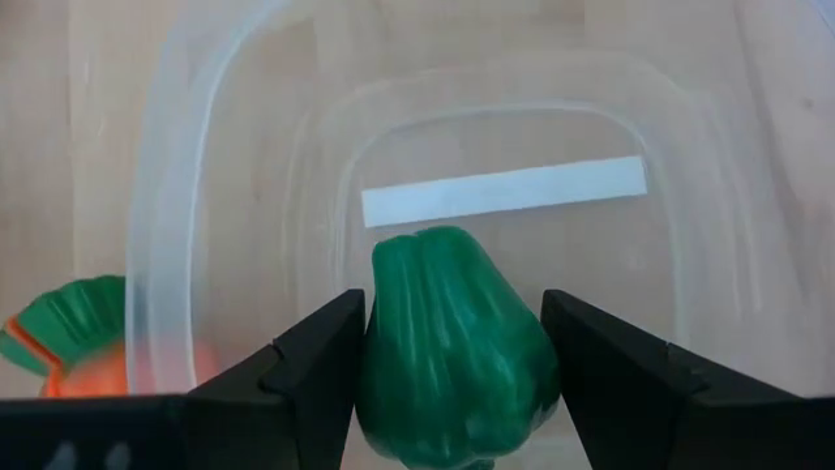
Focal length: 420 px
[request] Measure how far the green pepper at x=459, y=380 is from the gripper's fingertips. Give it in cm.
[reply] 2.8
